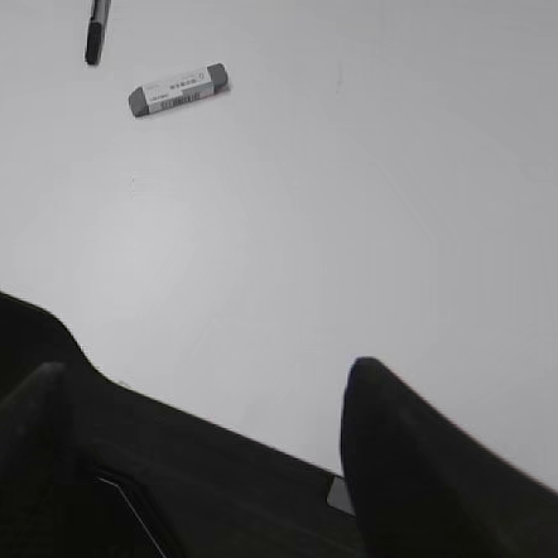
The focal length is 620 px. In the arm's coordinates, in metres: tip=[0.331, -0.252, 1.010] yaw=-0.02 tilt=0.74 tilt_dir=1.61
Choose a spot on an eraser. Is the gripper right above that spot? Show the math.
Eraser: pixel (187, 87)
Where the gripper would land: (233, 468)
Gap right in the picture ~ -0.021 m
Gap up in the picture ~ 0.222 m
Picture right, in the arm's axes = (cos(yaw), sin(yaw)) = (cos(-0.02), sin(-0.02)) = (1.000, -0.020)
Picture up, in the arm's axes = (-sin(yaw), cos(yaw)) = (0.020, 1.000)
Move = gap right * picture right + gap up * picture up = -0.021 * (1.000, -0.020) + 0.222 * (0.020, 1.000) = (-0.017, 0.222) m
New position = tip + move = (0.331, -0.252) + (-0.017, 0.222) = (0.314, -0.030) m
Distance to move = sqrt((-0.017)**2 + 0.222**2) = 0.223 m
Lined up (within 0.02 m)? 0.223 >= 0.02, so no
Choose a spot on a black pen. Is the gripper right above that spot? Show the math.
Black pen: pixel (92, 51)
Where the gripper would land: (233, 468)
Gap right in the picture ~ -0.083 m
Gap up in the picture ~ 0.254 m
Picture right, in the arm's axes = (cos(yaw), sin(yaw)) = (cos(-0.02), sin(-0.02)) = (1.000, -0.020)
Picture up, in the arm's axes = (-sin(yaw), cos(yaw)) = (0.020, 1.000)
Move = gap right * picture right + gap up * picture up = -0.083 * (1.000, -0.020) + 0.254 * (0.020, 1.000) = (-0.078, 0.256) m
New position = tip + move = (0.331, -0.252) + (-0.078, 0.256) = (0.253, 0.004) m
Distance to move = sqrt((-0.078)**2 + 0.256**2) = 0.268 m
Lined up (within 0.02 m)? 0.268 >= 0.02, so no
